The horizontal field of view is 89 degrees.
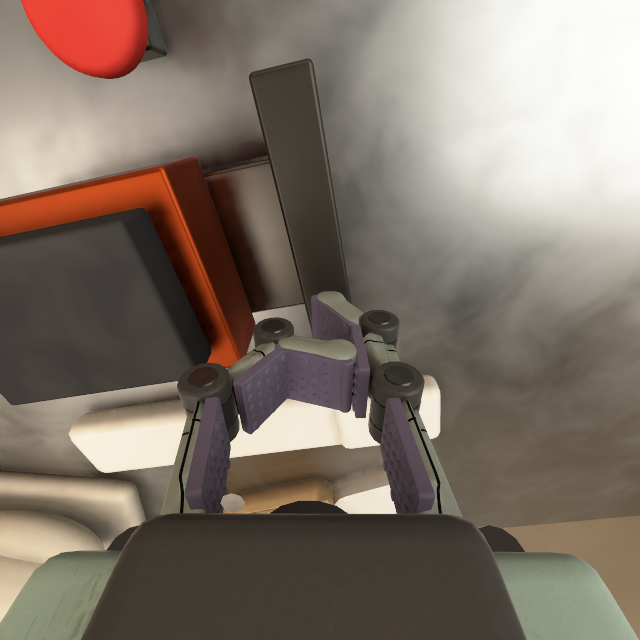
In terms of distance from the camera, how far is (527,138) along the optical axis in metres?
0.174

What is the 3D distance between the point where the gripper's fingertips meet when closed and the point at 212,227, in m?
0.071

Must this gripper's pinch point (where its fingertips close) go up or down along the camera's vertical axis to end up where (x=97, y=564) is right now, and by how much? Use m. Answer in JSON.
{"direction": "down", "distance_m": 0.030}

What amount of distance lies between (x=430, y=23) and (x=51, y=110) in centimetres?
19.3

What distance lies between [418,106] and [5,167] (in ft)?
0.750

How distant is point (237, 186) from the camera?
0.159m

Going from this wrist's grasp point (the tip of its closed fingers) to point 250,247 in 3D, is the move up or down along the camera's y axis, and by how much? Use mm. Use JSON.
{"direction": "up", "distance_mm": 42}

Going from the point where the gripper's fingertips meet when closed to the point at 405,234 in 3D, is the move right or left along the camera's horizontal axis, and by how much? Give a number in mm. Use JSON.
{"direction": "right", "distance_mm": 53}

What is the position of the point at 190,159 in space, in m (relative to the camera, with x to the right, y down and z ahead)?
(-0.057, -0.071, 0.143)

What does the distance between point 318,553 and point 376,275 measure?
20.0 cm

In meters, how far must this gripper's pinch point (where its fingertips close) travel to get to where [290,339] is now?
0.031

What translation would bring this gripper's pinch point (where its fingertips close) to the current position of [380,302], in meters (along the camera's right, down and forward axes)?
(0.042, -0.015, 0.087)

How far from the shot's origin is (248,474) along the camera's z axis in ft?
1.093

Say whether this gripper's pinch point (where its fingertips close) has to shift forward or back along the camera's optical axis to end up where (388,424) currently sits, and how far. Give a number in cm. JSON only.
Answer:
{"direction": "back", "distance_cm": 5.2}

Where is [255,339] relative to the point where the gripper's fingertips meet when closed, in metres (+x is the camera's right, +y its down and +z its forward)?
(-0.023, 0.004, -0.024)

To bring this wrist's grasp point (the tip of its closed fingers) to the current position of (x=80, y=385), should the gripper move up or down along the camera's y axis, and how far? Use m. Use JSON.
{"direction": "down", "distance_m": 0.027}

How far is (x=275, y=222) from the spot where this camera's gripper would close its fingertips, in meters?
0.064

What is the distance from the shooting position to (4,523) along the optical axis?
0.291 metres

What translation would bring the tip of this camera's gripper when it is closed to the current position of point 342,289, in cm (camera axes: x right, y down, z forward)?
(1.1, -1.8, 2.0)

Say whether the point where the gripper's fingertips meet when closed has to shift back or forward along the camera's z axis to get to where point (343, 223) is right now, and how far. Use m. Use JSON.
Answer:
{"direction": "forward", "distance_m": 0.058}
